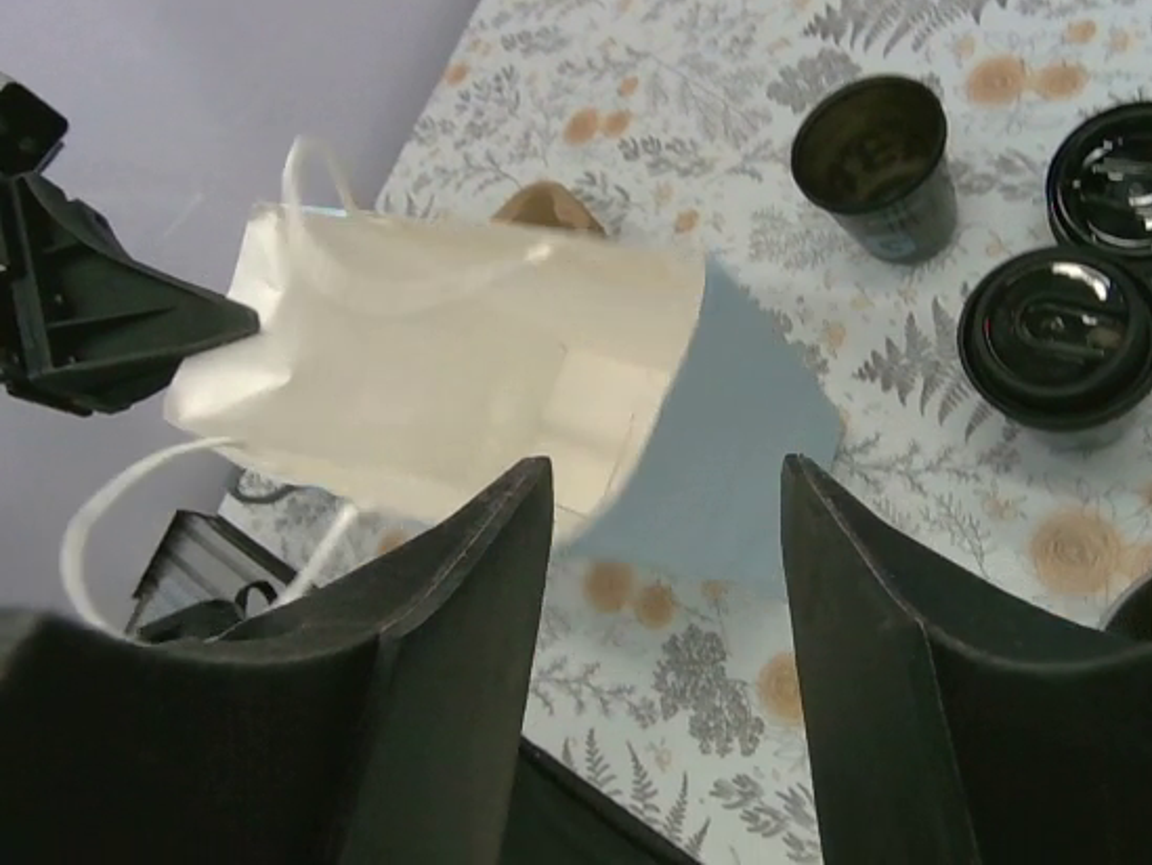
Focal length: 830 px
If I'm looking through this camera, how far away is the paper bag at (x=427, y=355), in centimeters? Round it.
34 cm
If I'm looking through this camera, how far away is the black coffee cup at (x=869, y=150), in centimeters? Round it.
53 cm
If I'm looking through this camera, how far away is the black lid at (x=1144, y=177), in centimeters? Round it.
44 cm
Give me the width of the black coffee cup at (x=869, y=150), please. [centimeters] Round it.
9 cm
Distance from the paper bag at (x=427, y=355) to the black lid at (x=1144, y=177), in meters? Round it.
0.38 m
